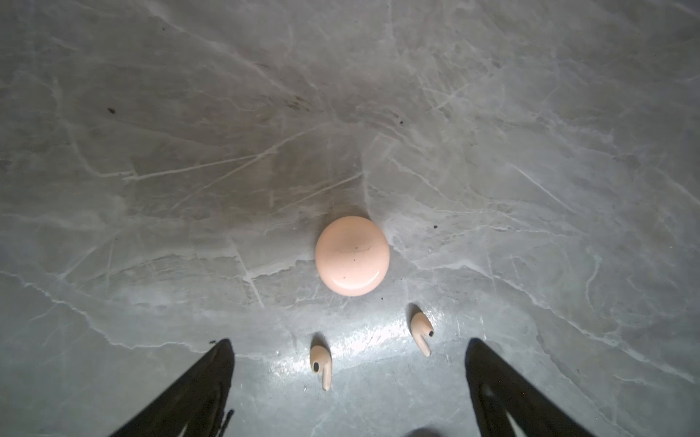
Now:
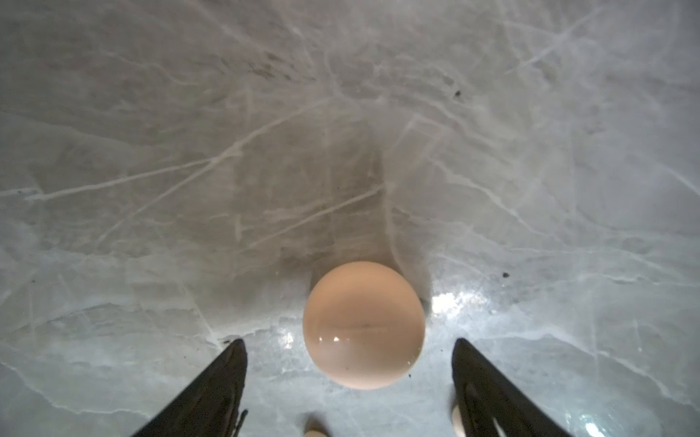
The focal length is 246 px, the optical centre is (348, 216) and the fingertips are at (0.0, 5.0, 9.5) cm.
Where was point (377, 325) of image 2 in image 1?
[362, 249]
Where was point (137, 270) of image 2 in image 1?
[198, 228]
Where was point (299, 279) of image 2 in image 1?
[310, 232]
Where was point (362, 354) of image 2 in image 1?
[353, 267]
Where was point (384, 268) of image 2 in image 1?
[365, 219]
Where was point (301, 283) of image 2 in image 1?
[311, 235]
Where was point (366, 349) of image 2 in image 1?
[356, 264]
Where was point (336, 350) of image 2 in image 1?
[337, 268]
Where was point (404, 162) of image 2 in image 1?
[374, 159]
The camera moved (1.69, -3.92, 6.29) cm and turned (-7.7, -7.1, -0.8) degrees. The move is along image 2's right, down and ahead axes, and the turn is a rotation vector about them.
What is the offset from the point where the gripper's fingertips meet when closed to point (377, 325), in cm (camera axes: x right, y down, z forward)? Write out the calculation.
In image 1: (362, 249)
Lens distortion: small
With the camera's turn undone = (362, 249) rotated by (7.7, 7.1, 0.8) degrees = (392, 216)
Shift in y = 216 − 325 = -109 px
Pixels from centre = 216 − 216 = 0 px
Depth = (focal length × move down − pixels from centre × move ahead) ÷ shift = (246 × (-3.92) − 0 × 6.29) ÷ (-109) = (-964.32 − 0) ÷ (-109) = -964.32 ÷ (-109) = 8.8 cm
Right of the camera ≈ 1.1 cm
Down from the camera ≈ 3.7 cm
From the fingertips = (right, down, depth) − fingertips = (1.1, 3.7, 8.8) − (0.0, 5.0, 9.5) = (1.1, -1.3, -0.7) cm
Between the fingers? maybe
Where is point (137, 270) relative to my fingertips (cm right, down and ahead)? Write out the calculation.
In image 1: (198, 228)
Lens distortion: small
With the camera's turn undone = (198, 228) rotated by (7.7, 7.1, 0.8) degrees = (237, 193)
Shift in x = 237 − 137 = 100 px
Pixels from centre = 237 − 348 = -111 px
Depth = (focal length × move right − pixels from centre × move ahead) ÷ shift = (246 × 1.69 − (-111) × 6.29) ÷ 100 = (415.74 − (-698.19)) ÷ 100 = 1113.93 ÷ 100 = 11.1 cm
Right of the camera = (x − centre x) × depth ÷ focal length = (137 − 348) × 11.1 ÷ 246 = -9.5 cm
Down from the camera = (y − centre y) × depth ÷ focal length = (270 − 216) × 11.1 ÷ 246 = 2.4 cm
From the fingertips = (right, down, depth) − fingertips = (-9.5, 2.4, 11.1) − (0.0, 5.0, 9.5) = (-9.5, -2.6, 1.6) cm
Between the fingers? no
